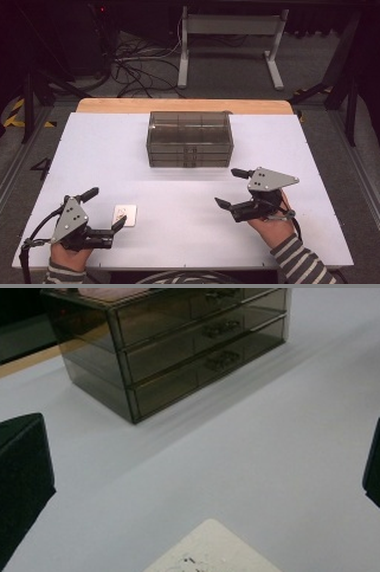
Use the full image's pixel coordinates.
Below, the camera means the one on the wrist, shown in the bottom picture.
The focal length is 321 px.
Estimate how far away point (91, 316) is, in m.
0.26
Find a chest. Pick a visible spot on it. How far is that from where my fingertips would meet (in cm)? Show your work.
Where the fingertips would meet: at (212, 445), depth ~ 11.2 cm
Chest: at (182, 329), depth ~ 28.3 cm
Forward = object depth - fingertip depth = 28.3 - 11.2 = 17.1 cm
Right of the fingertips ~ -1.2 cm
Down from the fingertips ~ -10.0 cm
Total distance = sqrt(forward**2 + right**2 + down**2) = sqrt(17.1**2 + (-1.2)**2 + (-10.0)**2) = 19.8 cm
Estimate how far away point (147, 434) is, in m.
0.28
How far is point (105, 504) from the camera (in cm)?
22.2
